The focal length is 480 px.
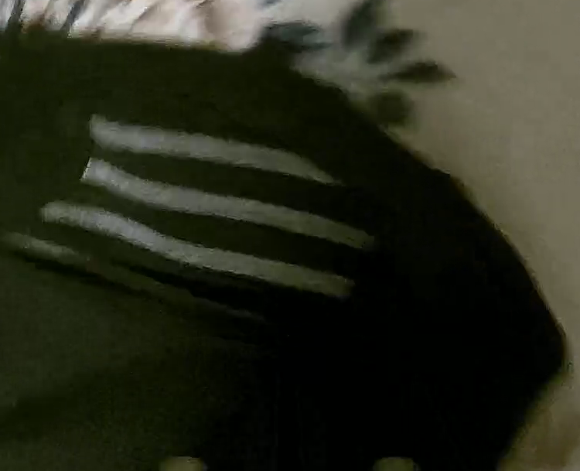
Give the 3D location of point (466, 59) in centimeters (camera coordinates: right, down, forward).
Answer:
(6.2, -6.2, 15.4)

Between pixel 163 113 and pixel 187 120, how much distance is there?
1.1cm

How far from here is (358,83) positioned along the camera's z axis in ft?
0.537

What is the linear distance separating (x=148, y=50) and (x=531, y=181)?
15.4 centimetres

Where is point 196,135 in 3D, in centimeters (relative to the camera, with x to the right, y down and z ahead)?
(-3.4, -3.6, 16.9)

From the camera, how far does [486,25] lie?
0.497 ft

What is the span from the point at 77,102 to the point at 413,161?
0.136 meters

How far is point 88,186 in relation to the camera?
7.35 inches

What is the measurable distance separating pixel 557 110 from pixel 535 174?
2.5 centimetres

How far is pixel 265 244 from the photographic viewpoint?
166mm

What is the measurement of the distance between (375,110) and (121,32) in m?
0.117

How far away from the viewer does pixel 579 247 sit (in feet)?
0.466

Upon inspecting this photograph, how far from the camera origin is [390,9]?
0.161 meters

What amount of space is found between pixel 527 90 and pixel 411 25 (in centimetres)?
4.7

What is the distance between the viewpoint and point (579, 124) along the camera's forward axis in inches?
5.62

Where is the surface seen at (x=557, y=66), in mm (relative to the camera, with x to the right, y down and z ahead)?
(95, -61, 145)

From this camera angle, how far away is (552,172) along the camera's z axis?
14.5 centimetres

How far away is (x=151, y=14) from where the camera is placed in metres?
0.187
